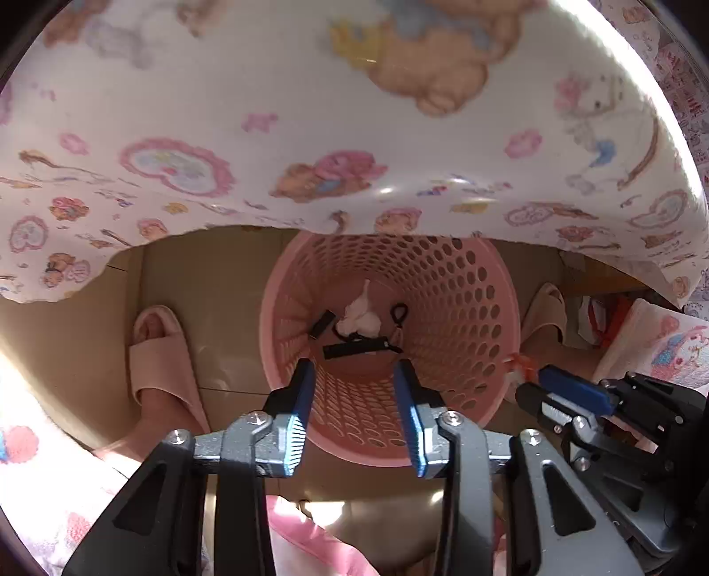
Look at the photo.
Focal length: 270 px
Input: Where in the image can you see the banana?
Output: not in this picture
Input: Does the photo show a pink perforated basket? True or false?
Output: true
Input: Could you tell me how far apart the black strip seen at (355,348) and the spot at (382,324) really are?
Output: approx. 6.0 centimeters
